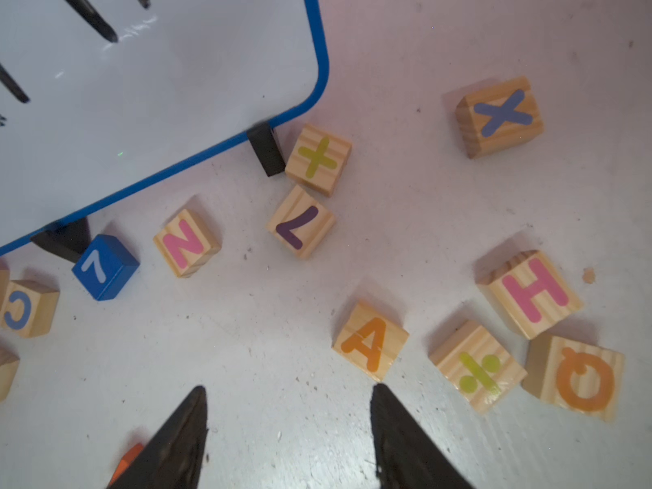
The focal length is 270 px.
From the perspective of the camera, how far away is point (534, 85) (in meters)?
0.18

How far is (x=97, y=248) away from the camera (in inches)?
6.77

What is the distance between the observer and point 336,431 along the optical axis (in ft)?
0.55

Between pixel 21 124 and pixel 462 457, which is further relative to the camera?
pixel 462 457

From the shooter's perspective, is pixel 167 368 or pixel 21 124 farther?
pixel 167 368

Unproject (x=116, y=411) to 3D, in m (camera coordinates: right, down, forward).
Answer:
(-0.146, 0.109, 0.175)

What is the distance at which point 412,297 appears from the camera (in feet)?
0.56

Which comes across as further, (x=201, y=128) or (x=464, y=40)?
(x=464, y=40)

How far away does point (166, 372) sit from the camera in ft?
0.58

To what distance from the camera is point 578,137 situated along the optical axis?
0.17 m

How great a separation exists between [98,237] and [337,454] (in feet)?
0.67

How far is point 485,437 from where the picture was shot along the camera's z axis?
163mm

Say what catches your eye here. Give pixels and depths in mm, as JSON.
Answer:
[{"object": "divide-sign block", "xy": [477, 366], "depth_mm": 151}]

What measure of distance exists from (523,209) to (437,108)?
0.07 meters

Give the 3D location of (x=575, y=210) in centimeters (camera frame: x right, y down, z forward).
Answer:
(13.8, -1.8, 17.0)

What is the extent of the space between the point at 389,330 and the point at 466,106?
0.12 metres

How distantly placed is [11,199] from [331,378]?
0.22 meters

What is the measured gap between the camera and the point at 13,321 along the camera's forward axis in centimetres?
17.1
